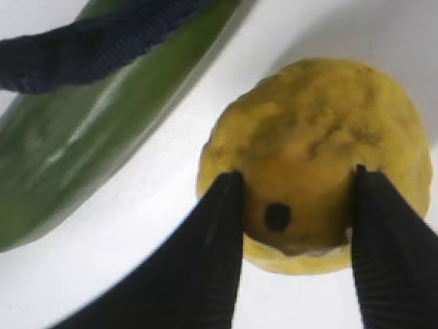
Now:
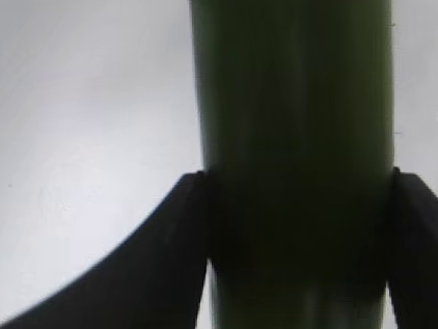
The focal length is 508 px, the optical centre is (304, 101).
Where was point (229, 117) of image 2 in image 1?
moved
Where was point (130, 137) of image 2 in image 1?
hidden
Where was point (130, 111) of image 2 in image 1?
hidden
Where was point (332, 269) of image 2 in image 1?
moved
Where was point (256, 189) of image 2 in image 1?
moved
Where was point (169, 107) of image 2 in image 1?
hidden
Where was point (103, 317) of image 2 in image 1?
on the gripper
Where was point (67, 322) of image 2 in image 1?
on the gripper
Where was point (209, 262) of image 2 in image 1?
on the gripper
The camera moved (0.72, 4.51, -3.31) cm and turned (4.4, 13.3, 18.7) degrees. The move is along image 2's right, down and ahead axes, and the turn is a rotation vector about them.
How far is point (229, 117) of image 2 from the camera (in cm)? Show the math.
In image 1: it moved, so can't triangulate
Depth by eye ≈ 10.3 cm
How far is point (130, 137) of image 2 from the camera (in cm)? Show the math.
In image 1: hidden, so can't triangulate
Depth by eye ≈ 23.3 cm
